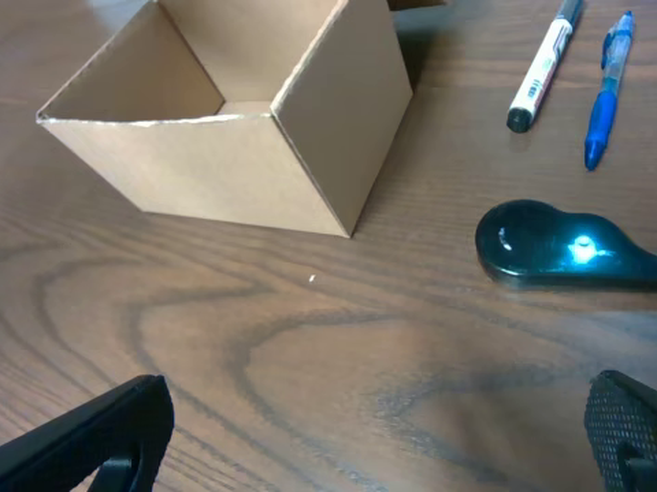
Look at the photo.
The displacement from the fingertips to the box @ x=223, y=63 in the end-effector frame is 0.13 metres left, 0.06 metres up and 0.33 metres forward.
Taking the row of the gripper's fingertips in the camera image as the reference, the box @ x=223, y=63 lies above it.
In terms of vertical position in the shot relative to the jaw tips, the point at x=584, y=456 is further down.
